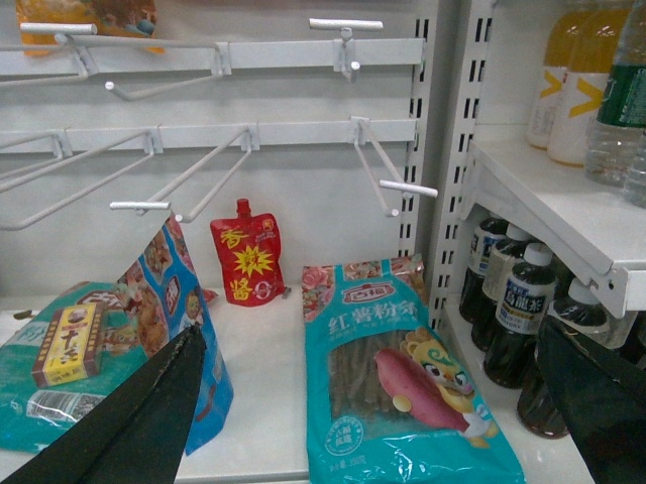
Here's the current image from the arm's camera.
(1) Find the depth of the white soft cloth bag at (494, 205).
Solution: not visible
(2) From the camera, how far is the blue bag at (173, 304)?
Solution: 0.394 meters
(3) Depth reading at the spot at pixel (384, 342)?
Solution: 0.503 meters
